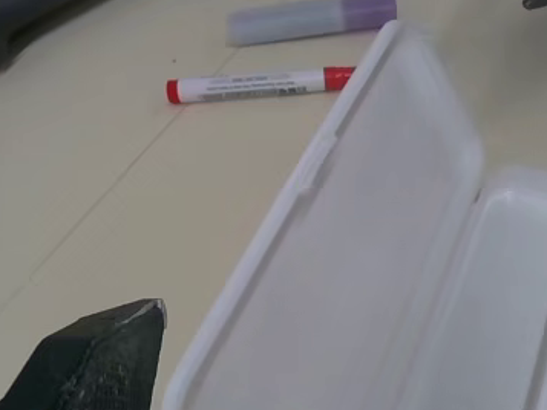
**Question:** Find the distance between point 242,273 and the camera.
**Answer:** 0.176 m

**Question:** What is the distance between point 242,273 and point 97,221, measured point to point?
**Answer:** 0.179 m

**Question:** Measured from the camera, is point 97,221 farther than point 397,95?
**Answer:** yes

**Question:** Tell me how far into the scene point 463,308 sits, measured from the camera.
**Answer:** 0.251 m

